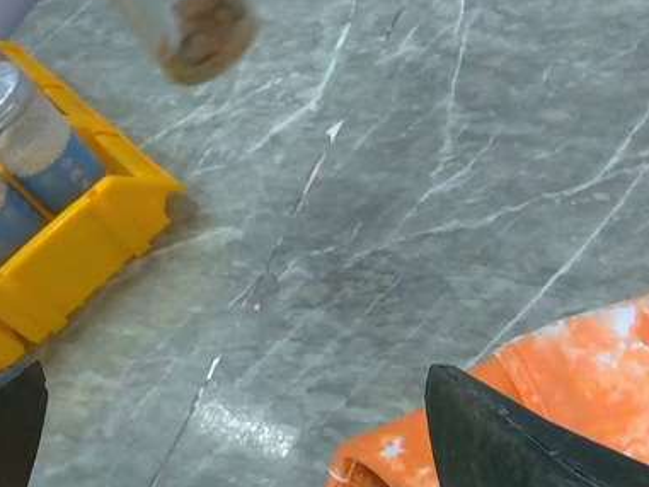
**Report the depth value at the surface at [450, 474].**
12.9 cm

**Report the depth value at the surface at [503, 154].**
47.6 cm

**Report the depth value at the surface at [581, 246].**
42.0 cm

**Report the depth value at the surface at [375, 418].**
39.5 cm

**Report the depth value at the surface at [160, 317].**
48.8 cm

